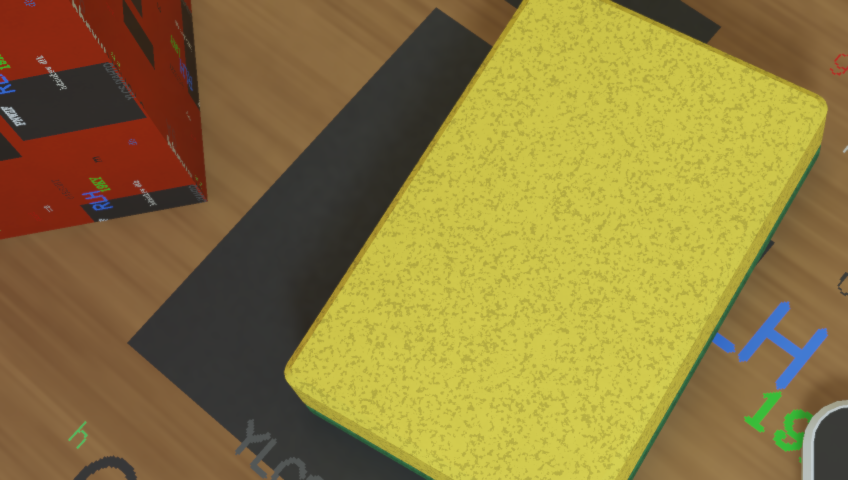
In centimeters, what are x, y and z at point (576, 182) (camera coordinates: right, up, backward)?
(3.3, 1.2, -34.7)

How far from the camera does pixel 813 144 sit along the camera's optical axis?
0.351m

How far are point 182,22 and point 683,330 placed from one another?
146 millimetres

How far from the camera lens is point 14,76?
322mm

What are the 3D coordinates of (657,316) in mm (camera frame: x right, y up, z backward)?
(48, -16, -334)

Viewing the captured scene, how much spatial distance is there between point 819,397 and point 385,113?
0.121 metres

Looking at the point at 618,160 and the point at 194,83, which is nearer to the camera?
the point at 618,160

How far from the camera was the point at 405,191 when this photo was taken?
1.157ft

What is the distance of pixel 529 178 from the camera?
0.349 meters

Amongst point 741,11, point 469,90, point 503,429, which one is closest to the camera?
point 503,429

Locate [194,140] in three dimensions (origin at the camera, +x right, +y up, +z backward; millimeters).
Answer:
(-54, 24, -383)

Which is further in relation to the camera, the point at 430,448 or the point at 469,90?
the point at 469,90

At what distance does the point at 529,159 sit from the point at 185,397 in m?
0.096

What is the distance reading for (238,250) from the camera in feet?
1.250

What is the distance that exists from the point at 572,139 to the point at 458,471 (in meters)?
0.077

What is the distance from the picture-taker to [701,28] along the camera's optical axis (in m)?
0.384

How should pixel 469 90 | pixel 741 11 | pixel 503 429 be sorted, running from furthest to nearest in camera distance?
1. pixel 741 11
2. pixel 469 90
3. pixel 503 429

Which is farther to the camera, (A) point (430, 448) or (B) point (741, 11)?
(B) point (741, 11)

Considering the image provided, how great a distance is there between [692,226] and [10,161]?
0.486 ft

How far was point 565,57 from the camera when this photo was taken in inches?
14.14

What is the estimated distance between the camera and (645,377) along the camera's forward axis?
12.96 inches

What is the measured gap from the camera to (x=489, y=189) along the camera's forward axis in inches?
13.78

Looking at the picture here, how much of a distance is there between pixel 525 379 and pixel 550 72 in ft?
0.232
